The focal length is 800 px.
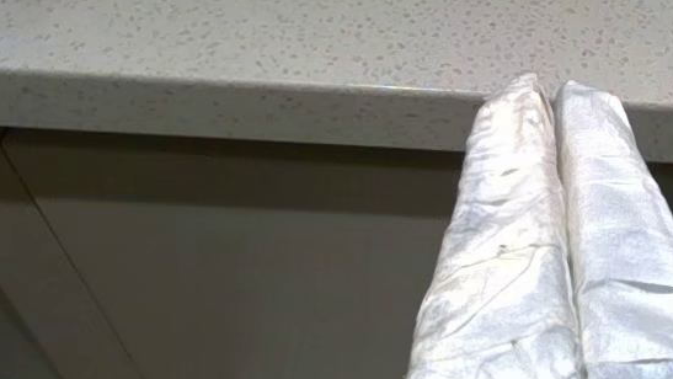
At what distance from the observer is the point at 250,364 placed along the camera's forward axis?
0.621 metres

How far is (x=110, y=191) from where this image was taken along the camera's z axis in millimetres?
471

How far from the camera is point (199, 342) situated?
23.76 inches

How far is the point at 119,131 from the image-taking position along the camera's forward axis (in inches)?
16.21

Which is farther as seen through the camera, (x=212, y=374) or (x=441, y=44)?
(x=212, y=374)

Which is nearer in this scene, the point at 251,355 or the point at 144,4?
the point at 144,4

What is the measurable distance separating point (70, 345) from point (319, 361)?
192 mm

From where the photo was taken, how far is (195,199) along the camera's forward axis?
461 millimetres

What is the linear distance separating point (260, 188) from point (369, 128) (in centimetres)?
8.8

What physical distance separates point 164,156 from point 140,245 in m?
0.094

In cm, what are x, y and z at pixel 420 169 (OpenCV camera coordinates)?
(4.4, -1.1, 40.5)

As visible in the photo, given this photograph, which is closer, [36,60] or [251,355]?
[36,60]

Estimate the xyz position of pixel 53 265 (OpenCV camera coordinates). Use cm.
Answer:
(-17.8, 4.8, 55.4)

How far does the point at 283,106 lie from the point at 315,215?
0.089m

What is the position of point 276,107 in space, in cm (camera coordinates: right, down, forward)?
(-2.6, -3.8, 38.1)

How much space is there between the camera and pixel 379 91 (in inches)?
14.30

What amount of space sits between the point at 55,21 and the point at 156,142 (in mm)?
75

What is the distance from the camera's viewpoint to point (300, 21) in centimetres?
39.5

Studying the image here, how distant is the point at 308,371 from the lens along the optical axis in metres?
0.614

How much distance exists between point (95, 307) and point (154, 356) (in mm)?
71

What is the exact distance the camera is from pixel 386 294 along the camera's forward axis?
509 mm
